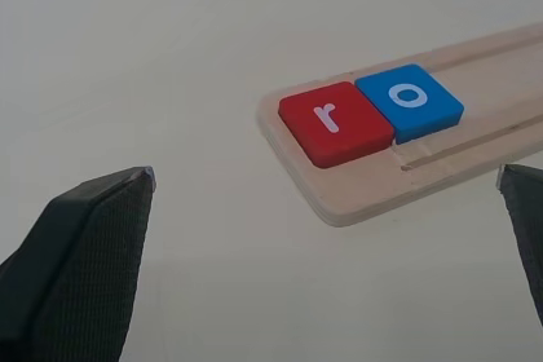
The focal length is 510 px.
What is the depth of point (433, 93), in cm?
18.8
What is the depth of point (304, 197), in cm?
16.3
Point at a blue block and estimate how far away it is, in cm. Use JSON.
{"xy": [406, 95], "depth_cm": 18.7}
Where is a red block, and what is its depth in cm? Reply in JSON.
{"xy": [334, 122], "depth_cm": 17.5}
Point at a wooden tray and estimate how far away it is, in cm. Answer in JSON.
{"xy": [535, 85], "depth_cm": 20.8}
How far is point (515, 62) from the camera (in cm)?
22.1
